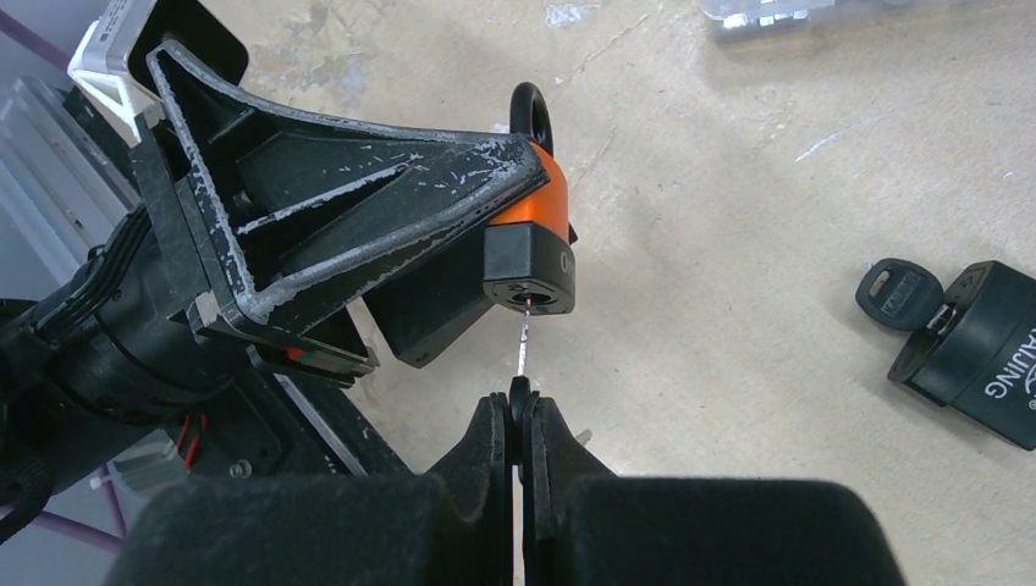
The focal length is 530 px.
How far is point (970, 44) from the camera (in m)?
0.215
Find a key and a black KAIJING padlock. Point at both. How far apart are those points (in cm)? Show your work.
Key: pixel (901, 293), depth ≈ 20.7 cm
Black KAIJING padlock: pixel (965, 363), depth ≈ 19.1 cm
Gap in the image plane ≈ 2.9 cm
Depth gap = 20.7 - 19.1 = 1.6 cm
Total distance = √(gap in the image plane² + depth gap²) = √(2.9² + 1.6²) = 3.3 cm
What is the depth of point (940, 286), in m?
0.203
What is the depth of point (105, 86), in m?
0.177
